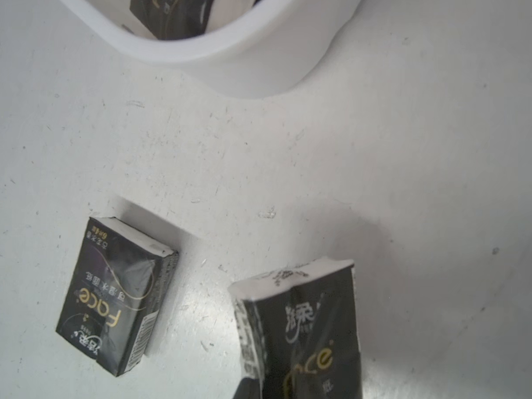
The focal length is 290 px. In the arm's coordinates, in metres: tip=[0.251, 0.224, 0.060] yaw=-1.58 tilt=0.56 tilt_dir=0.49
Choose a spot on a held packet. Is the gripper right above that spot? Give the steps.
Held packet: at (312, 329)
Going straight down, the gripper lands at: (289, 330)
Gap right in the picture ~ 0.015 m
Gap up in the picture ~ 0.017 m
Picture right, in the arm's axes = (cos(yaw), sin(yaw)) = (cos(-1.58), sin(-1.58)) = (-0.009, -1.000)
Picture up, in the arm's axes = (-sin(yaw), cos(yaw)) = (1.000, -0.009)
Move = gap right * picture right + gap up * picture up = 0.015 * (-0.009, -1.000) + 0.017 * (1.000, -0.009) = (0.017, -0.015) m
New position = tip + move = (0.251, 0.224) + (0.017, -0.015) = (0.268, 0.209) m
Distance to move = sqrt(0.017**2 + (-0.015)**2) = 0.023 m
Lined up (within 0.02 m)? 0.023 >= 0.02, so no
